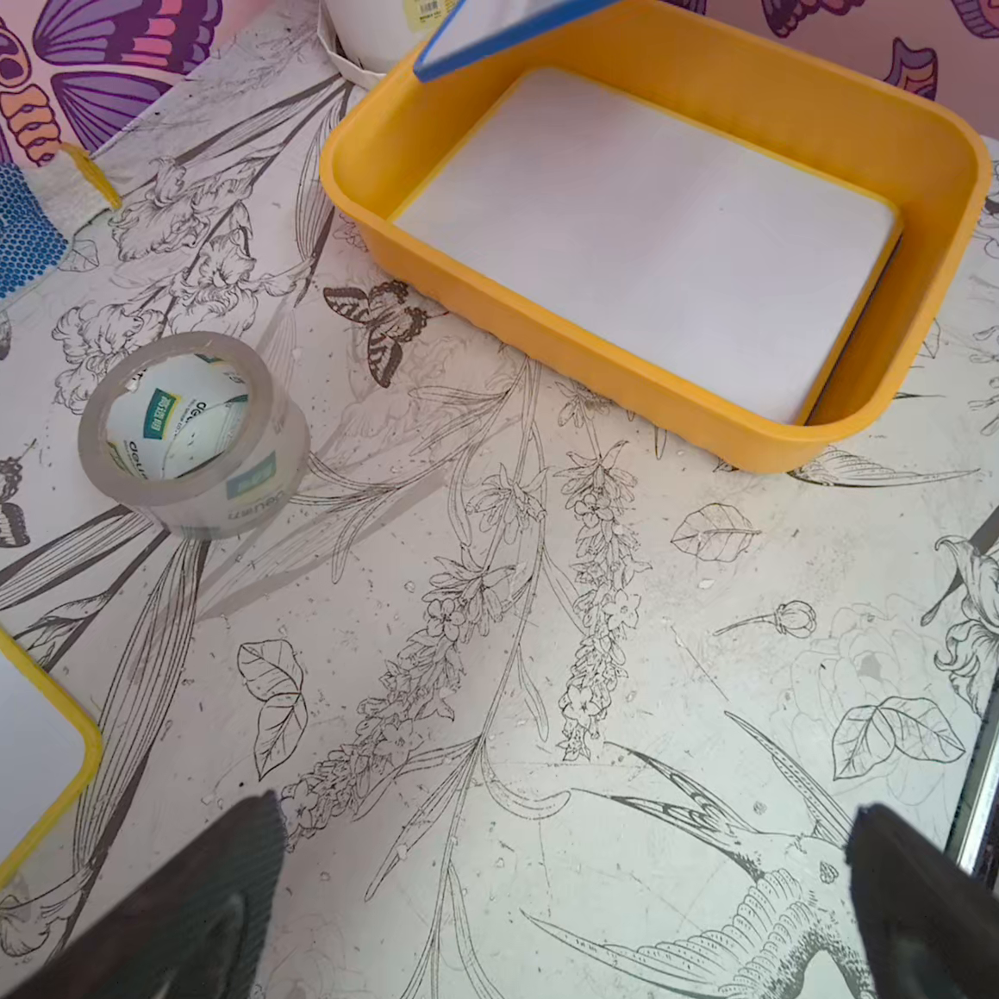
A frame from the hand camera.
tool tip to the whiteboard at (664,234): 0.37 m
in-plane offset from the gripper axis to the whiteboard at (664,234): 0.07 m to the right, 0.06 m up
